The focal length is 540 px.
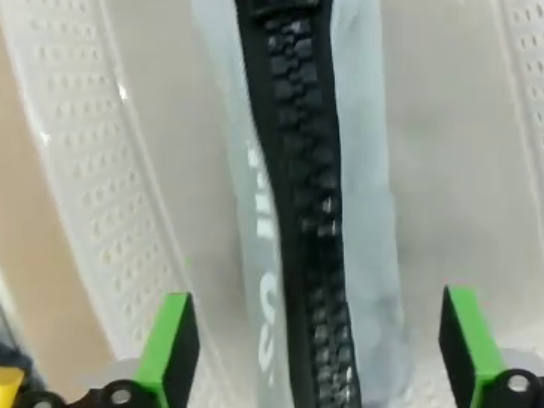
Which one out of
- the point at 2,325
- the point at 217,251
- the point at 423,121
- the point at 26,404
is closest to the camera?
the point at 26,404

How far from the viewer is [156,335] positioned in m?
0.128

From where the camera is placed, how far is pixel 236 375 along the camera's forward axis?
285mm

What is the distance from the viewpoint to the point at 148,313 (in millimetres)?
234

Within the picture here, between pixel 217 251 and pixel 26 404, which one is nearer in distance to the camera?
pixel 26 404

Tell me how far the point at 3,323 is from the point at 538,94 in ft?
1.496

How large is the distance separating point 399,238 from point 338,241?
0.336ft

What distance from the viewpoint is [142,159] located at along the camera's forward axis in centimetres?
26.1

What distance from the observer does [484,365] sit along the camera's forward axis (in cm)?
10.4

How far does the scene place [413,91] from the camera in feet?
0.803

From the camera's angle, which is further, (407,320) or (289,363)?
(407,320)

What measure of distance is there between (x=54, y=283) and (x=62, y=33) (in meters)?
0.140

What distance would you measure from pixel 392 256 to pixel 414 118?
67mm

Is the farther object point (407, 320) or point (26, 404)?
point (407, 320)

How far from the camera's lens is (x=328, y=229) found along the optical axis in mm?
166

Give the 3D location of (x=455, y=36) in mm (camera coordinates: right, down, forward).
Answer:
(86, -78, 237)

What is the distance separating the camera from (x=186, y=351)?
134 mm

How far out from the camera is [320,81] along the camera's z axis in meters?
0.158

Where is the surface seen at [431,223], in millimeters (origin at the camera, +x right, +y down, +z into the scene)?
(78, 10, 259)

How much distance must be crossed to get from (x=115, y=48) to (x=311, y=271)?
15.3cm

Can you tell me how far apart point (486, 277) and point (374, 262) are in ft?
0.204

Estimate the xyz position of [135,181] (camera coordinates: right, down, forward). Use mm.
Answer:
(-65, -10, 254)

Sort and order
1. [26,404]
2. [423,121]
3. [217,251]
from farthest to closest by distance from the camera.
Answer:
1. [217,251]
2. [423,121]
3. [26,404]
